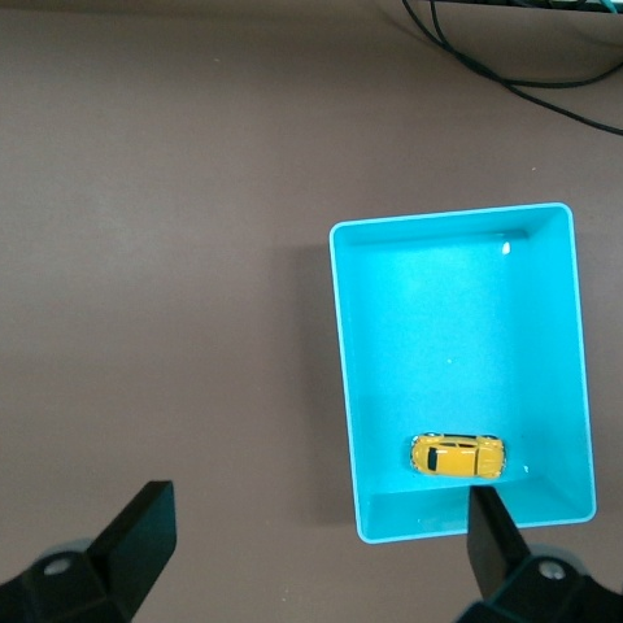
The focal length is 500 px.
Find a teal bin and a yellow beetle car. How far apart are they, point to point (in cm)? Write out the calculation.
Teal bin: at (457, 304), depth ≈ 59.1 cm
Yellow beetle car: at (438, 454), depth ≈ 56.4 cm
Gap across the image ≈ 17.2 cm
Depth gap = 59.1 − 56.4 = 2.7 cm
Straight-line distance = √(gap across the image² + depth gap²) = √(17.2² + 2.7²) = 17.4 cm
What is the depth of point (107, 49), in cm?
58.6
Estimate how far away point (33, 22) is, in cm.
58.5
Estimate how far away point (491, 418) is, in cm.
59.3
